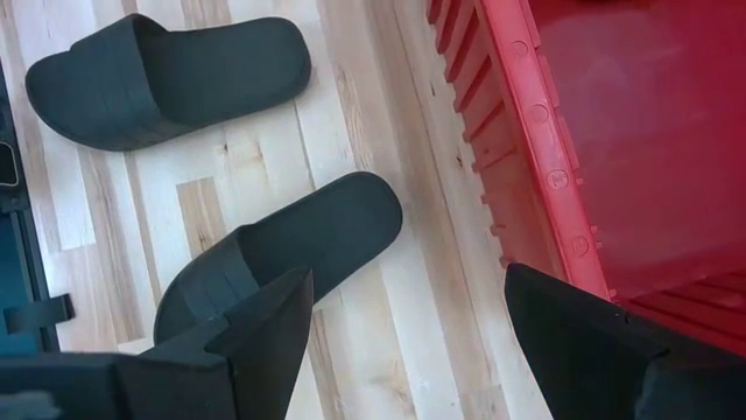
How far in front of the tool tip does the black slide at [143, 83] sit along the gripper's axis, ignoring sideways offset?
9 in
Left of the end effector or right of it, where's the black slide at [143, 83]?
left
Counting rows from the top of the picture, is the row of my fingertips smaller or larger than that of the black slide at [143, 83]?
larger
